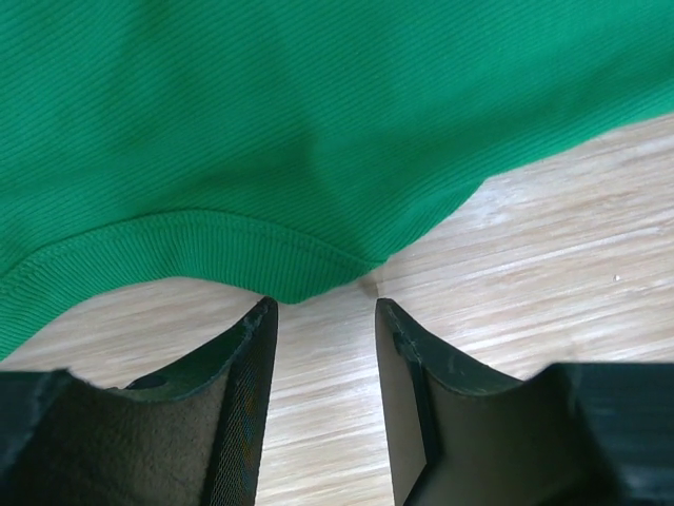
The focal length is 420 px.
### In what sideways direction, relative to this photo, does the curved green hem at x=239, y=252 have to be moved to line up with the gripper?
right

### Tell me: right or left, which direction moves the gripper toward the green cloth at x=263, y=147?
left

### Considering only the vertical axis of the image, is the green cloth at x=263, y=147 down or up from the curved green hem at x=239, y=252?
up

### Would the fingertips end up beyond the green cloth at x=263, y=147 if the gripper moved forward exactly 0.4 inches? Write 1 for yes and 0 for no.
0

